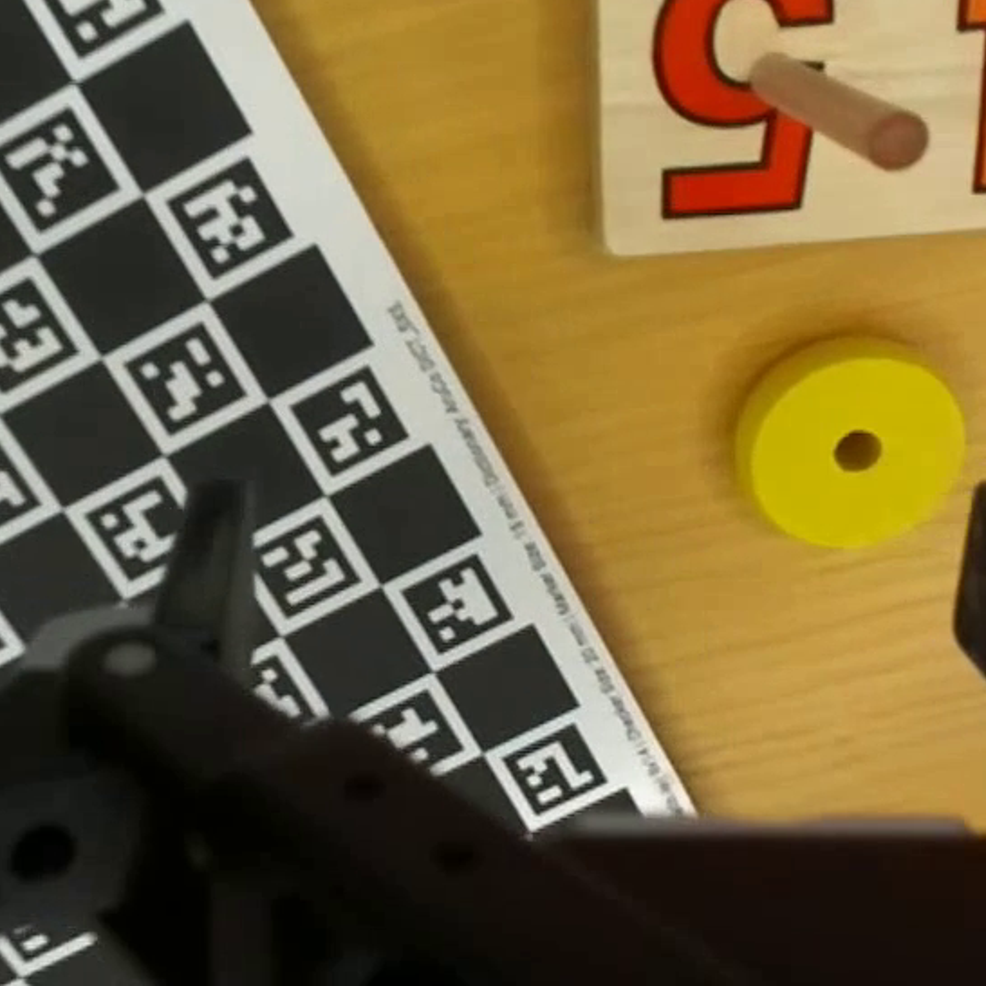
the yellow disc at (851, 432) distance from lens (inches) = 9
